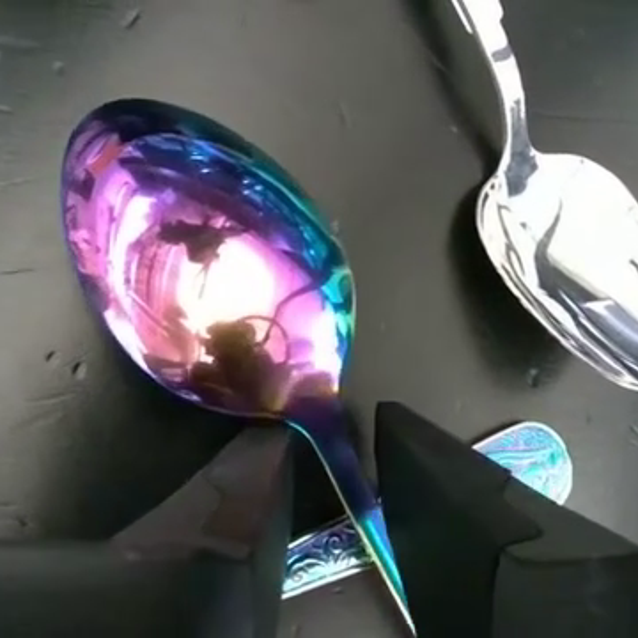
> Which horizontal way, in image terms, does the iridescent purple spoon at pixel x=211, y=266 need to be moved to align with the gripper?
right
> Left or right: which way does the iridescent purple spoon at pixel x=211, y=266 travel to reach the silver spoon at pixel x=592, y=282 in this shot?
right
